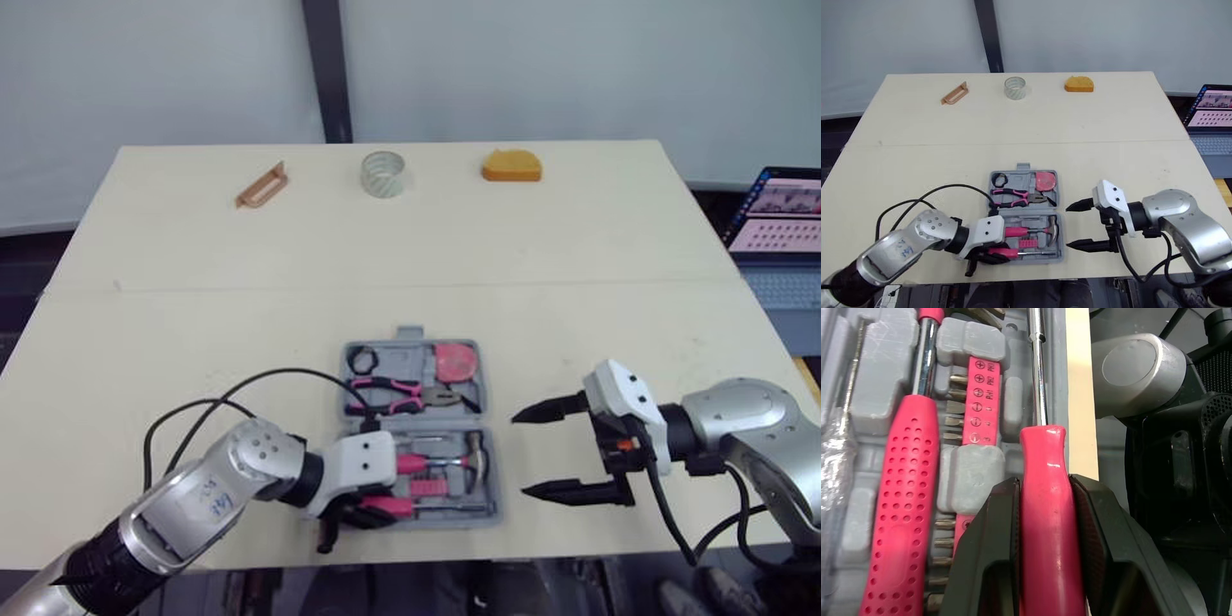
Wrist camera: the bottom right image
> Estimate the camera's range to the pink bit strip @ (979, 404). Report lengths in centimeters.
Looks like 11.9 centimeters.
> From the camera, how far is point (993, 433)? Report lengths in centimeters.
Close to 11.7 centimeters.
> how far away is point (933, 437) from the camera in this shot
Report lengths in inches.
4.4 inches.
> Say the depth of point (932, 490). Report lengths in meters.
0.107 meters or so.
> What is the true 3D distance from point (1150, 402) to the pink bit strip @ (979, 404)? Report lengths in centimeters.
Looks like 21.2 centimeters.
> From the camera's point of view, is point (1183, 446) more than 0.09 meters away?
yes
